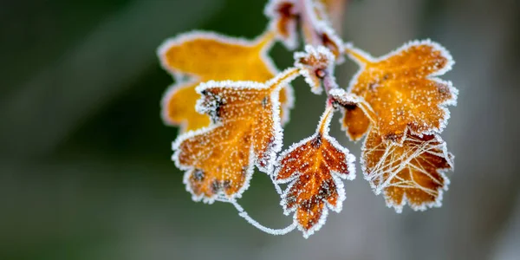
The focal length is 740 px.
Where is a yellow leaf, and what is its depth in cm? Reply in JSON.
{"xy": [402, 91], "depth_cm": 16.4}
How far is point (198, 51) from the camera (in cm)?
20.2
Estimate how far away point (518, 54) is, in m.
0.24
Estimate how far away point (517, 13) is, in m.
0.24
